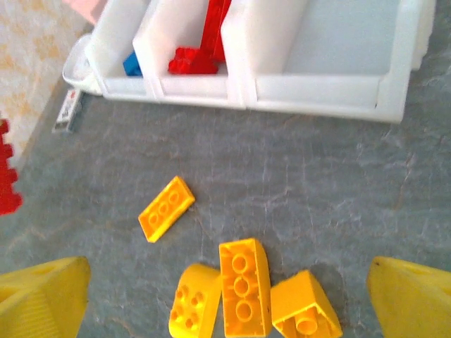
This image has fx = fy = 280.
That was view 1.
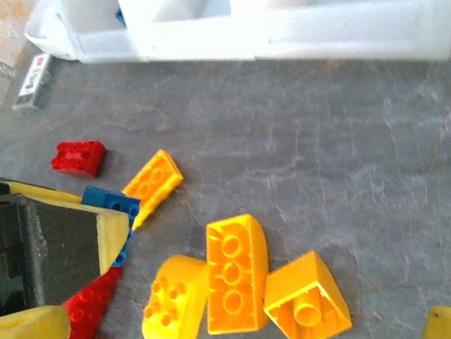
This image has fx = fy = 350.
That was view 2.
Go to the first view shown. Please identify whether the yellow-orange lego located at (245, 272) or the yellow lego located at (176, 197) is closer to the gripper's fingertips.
The yellow-orange lego
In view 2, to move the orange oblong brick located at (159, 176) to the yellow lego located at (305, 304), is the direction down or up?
Down
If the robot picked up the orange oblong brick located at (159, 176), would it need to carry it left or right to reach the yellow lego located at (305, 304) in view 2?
Right
